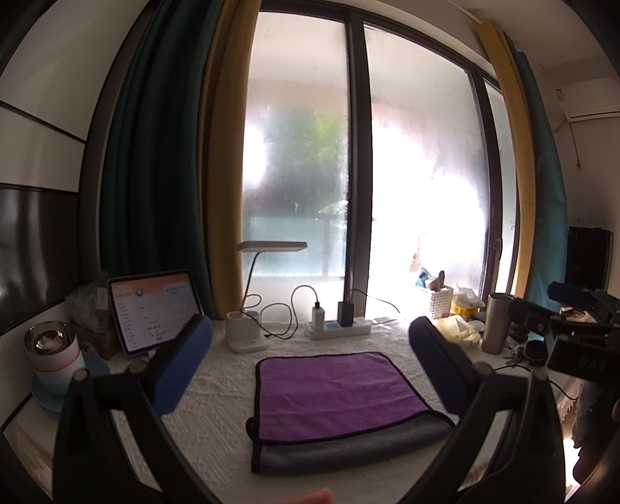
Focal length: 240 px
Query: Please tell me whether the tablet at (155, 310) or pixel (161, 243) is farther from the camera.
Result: pixel (161, 243)
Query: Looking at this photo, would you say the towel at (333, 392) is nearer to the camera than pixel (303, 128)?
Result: yes
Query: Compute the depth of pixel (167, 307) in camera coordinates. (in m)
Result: 0.506
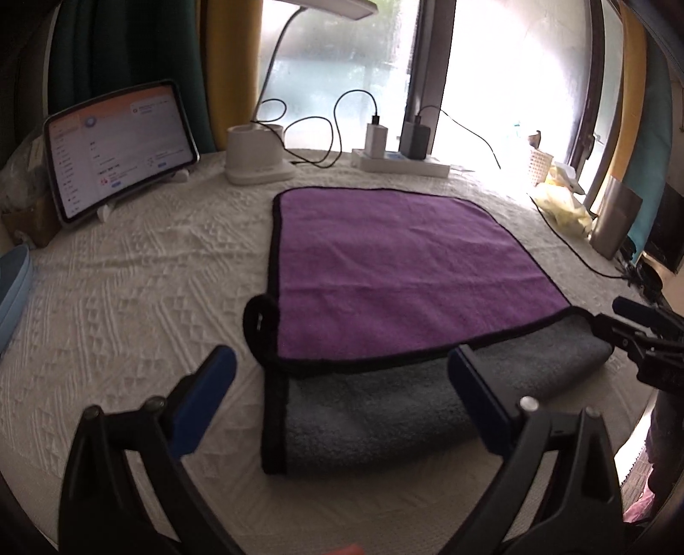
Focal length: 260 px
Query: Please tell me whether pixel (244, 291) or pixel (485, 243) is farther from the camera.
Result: pixel (485, 243)
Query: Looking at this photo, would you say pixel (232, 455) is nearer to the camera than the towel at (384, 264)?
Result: yes
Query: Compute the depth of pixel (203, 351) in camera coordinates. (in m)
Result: 0.141
